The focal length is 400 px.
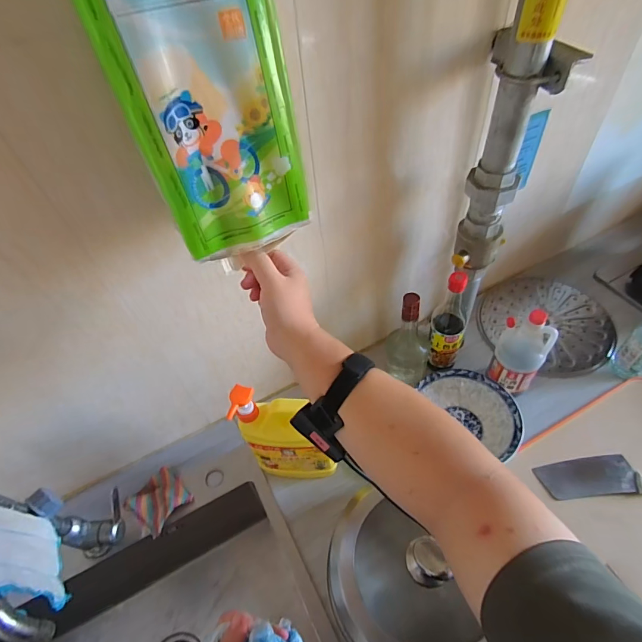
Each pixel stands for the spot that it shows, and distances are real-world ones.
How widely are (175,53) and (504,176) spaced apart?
0.455 metres

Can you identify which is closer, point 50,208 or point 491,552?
point 491,552

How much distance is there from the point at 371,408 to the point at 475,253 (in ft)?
1.415

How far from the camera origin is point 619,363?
0.787 meters

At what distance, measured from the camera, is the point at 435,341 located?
776 millimetres

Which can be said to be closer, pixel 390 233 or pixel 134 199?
pixel 134 199

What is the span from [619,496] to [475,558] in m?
0.584

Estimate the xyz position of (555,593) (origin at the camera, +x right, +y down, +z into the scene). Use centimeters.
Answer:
(14.3, 16.6, 22.1)

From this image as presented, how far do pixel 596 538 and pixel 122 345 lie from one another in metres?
0.832

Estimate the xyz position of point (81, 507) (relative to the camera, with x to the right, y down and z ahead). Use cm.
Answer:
(-43.4, 34.2, 72.6)

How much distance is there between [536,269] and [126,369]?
0.988m

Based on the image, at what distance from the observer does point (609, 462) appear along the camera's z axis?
0.675 meters

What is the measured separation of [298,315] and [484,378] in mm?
512

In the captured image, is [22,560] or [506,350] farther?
[506,350]

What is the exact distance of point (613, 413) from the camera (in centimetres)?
71.1

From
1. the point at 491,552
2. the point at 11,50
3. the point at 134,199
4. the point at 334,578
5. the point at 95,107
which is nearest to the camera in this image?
the point at 491,552

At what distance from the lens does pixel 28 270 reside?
0.484 m

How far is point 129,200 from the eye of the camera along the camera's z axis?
48.6 centimetres

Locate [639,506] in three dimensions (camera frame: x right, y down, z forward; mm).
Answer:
(563, 327, 646)

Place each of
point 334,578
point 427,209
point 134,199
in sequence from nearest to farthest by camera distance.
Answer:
point 134,199, point 334,578, point 427,209

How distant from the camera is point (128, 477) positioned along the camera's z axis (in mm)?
754

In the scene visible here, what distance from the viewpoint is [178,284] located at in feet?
1.907

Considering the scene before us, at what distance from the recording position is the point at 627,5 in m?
0.612
